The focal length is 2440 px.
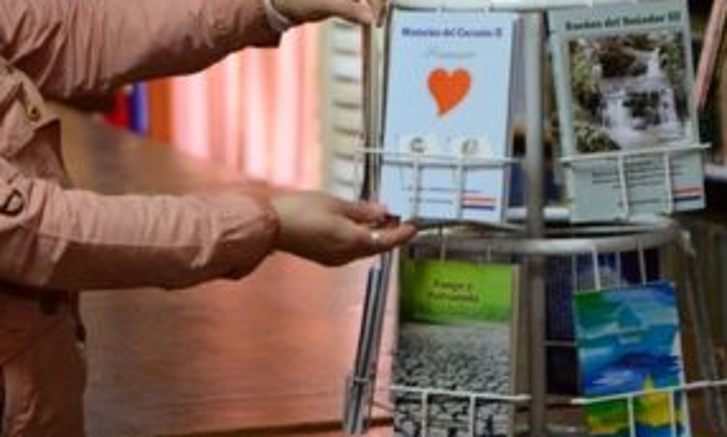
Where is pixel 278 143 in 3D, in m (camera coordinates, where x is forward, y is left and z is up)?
(8.21, 0.29, 0.25)

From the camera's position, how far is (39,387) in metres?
2.12

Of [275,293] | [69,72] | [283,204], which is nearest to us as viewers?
[283,204]

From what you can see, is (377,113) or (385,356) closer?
(377,113)

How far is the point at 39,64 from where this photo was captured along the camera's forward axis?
251cm

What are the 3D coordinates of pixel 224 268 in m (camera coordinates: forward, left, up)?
(2.08, 0.12, -0.04)

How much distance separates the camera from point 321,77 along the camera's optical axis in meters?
7.67

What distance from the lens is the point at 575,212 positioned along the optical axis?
214 cm

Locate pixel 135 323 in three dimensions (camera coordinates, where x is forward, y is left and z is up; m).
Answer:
(3.23, 0.30, -0.14)

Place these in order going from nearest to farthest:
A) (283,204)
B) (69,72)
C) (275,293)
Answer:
(283,204)
(69,72)
(275,293)

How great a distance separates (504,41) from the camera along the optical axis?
2.12 meters

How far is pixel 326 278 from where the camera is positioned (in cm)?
352

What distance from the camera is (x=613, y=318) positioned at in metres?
2.14

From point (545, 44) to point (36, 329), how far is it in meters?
0.51

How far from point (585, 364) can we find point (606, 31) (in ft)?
0.96

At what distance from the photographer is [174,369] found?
292 centimetres

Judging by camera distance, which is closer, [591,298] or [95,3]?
[591,298]

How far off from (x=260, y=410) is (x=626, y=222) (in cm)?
61

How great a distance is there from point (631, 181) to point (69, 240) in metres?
0.50

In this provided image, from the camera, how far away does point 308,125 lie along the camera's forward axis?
26.2 ft

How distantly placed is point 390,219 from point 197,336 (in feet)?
3.31

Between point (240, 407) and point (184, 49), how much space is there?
1.36 feet

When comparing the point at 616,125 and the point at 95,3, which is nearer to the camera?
the point at 616,125
